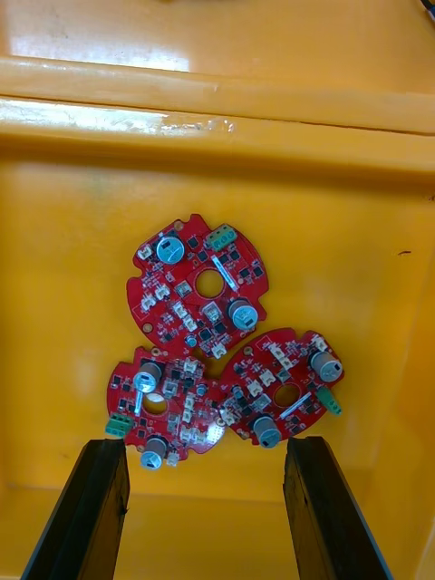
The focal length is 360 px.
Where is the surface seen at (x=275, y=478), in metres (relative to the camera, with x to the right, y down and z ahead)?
(0.055, 0.162, 0.291)

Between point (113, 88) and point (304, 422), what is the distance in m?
0.249

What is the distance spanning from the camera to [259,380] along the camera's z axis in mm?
247

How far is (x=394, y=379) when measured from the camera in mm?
265

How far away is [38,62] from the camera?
146mm

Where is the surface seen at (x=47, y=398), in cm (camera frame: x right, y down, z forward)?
(-12.2, 8.9, 26.8)

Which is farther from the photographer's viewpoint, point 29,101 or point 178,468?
point 178,468

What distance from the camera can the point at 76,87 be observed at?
0.489 ft

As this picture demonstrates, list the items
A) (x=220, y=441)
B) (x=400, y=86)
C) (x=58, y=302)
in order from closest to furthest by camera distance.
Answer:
(x=400, y=86) < (x=58, y=302) < (x=220, y=441)

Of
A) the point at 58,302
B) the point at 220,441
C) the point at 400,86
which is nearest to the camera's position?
the point at 400,86

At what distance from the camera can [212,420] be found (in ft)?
0.844

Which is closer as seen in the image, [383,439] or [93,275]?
[93,275]

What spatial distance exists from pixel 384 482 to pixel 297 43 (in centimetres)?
31.6

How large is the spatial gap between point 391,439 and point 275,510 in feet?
0.369

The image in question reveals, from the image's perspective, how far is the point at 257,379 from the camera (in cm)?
24.7

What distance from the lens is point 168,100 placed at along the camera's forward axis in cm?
15.1

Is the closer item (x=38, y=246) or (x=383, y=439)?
(x=38, y=246)

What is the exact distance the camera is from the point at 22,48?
0.655 feet

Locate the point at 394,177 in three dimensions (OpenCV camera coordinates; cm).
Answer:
(9.6, -5.4, 18.3)

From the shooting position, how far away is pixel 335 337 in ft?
0.833

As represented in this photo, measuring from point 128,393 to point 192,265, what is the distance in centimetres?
11.1

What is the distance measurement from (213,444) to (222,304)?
0.112 metres

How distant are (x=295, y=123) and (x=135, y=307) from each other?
0.468 feet
